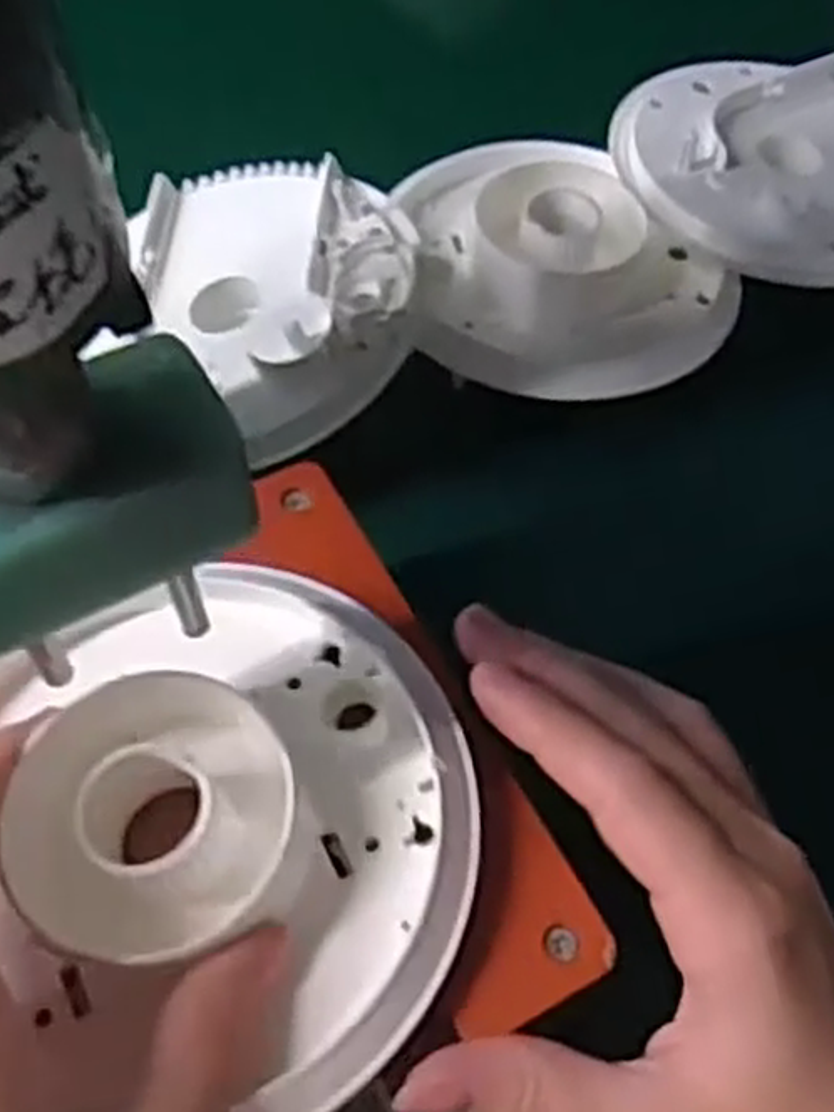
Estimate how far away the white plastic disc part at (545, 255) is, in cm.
41.2
